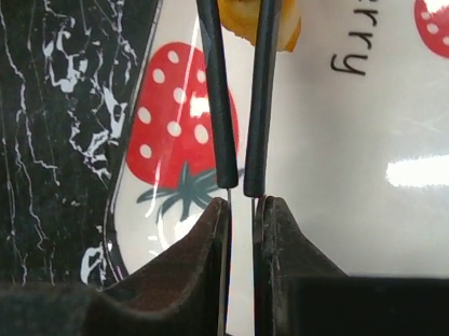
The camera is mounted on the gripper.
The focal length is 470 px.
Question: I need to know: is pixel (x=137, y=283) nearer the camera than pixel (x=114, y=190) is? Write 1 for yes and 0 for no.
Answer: 1

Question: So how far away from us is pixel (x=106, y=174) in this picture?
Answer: roughly 26.1 cm

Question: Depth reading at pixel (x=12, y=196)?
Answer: roughly 30.2 cm

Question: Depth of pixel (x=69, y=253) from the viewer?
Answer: roughly 27.1 cm

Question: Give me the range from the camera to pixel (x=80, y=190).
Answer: roughly 27.1 cm

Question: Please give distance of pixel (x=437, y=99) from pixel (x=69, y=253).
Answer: roughly 20.8 cm

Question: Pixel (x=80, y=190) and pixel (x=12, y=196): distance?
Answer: roughly 5.9 cm

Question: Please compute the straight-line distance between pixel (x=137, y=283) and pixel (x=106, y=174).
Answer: roughly 18.7 cm

